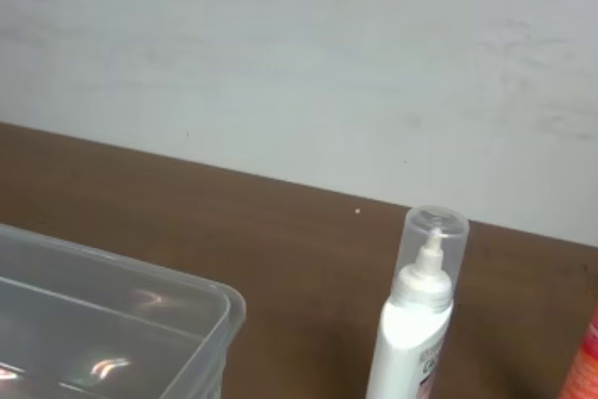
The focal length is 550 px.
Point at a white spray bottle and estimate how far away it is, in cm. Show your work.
Location: (417, 311)
Endpoints: (379, 329), (441, 346)
Size in the image = sqrt((441 - 379)^2 + (346 - 329)^2) = 64 px
Real size ≈ 3.2 cm
Distance from the camera = focal length * real size / size in the image = 550 * 3.2 / 64 = 27.5 cm
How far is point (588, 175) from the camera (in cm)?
56.1
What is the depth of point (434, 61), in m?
0.560
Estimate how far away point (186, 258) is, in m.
0.483
